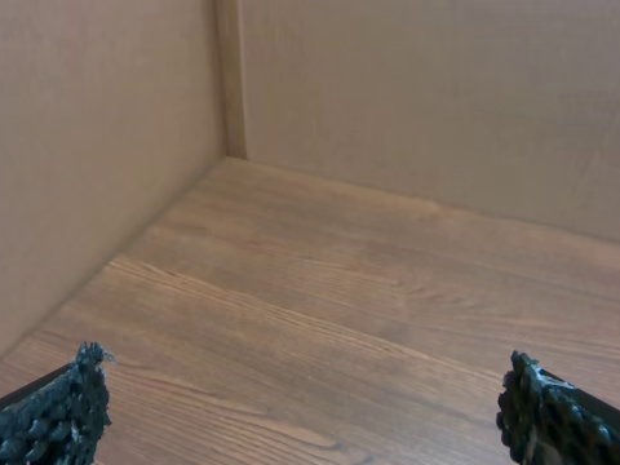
1. Please estimate how far pixel <141, 357> lies from pixel <257, 227>. [inches] A rough figure will do.
12 inches
2. how about pixel <140, 373>, is it farther than 50 inches from the camera
no
3. Work out how far pixel <506, 238> is from the camera's viewpoint. [inches] A rough figure will do.
30 inches
4. hey which is further back, pixel <244, 357> or pixel <257, 227>
pixel <257, 227>
